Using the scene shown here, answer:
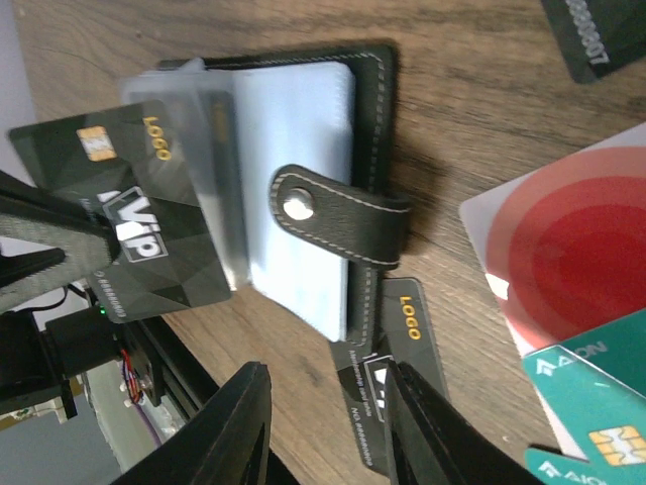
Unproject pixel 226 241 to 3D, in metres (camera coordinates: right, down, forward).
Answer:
(-0.042, 0.000, 0.177)

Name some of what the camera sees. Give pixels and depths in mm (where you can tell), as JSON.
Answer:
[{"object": "black credit card", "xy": [151, 227], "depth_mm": 156}, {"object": "loose black card", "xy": [409, 364]}, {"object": "red circle", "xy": [570, 243], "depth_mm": 90}]

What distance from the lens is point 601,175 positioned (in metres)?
0.082

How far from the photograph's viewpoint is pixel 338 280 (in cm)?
13.7

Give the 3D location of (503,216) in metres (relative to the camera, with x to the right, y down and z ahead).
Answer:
(0.046, -0.007, 0.100)

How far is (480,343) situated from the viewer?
0.375 ft

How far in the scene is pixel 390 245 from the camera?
11.3cm

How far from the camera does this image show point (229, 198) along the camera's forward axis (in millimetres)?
171

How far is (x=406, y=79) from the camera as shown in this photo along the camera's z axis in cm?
11.0

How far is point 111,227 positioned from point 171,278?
1.22 inches

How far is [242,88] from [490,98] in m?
0.095

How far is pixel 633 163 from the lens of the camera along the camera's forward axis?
7.8 cm

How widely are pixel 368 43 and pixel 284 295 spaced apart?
3.94 inches

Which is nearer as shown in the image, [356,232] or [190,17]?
[356,232]

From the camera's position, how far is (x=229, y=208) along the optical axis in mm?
173

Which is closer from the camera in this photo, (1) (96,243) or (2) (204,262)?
(1) (96,243)

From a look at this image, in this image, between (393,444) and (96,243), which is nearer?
(393,444)

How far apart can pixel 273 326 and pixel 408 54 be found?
0.140m
